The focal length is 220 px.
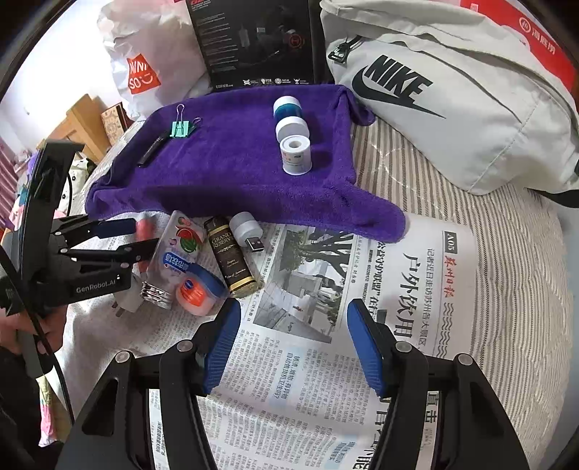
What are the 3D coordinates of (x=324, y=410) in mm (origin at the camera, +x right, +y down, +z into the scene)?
(21, 111, 120)

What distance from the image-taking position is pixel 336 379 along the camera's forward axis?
13.3 cm

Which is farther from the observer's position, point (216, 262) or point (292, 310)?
point (216, 262)

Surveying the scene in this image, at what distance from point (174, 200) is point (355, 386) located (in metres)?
0.222

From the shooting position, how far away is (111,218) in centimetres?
23.3

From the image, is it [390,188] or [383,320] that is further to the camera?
[390,188]

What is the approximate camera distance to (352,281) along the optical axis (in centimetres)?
16.5

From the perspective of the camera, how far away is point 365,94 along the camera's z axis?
23.4 centimetres

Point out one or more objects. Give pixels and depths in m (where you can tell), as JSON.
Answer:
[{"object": "newspaper", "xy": [325, 376], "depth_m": 0.134}, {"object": "vaseline jar", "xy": [197, 293], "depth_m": 0.154}, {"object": "flat clear pack", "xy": [173, 253]}, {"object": "white adapter", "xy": [127, 300], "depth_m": 0.153}, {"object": "USB plug", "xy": [246, 229], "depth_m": 0.179}, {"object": "dark bottle", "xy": [231, 260], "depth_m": 0.175}]

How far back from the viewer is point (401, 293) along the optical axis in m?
0.154

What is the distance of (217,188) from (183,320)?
0.377ft

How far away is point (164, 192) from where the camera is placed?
0.185 m

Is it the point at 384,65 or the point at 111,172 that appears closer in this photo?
the point at 384,65

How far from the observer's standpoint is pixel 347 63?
0.754 ft

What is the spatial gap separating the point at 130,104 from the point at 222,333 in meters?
0.532

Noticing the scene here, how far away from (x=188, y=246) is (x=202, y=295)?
0.154 feet

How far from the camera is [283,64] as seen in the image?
0.281 m

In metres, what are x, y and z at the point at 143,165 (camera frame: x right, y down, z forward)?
(-0.221, -0.119, 0.257)
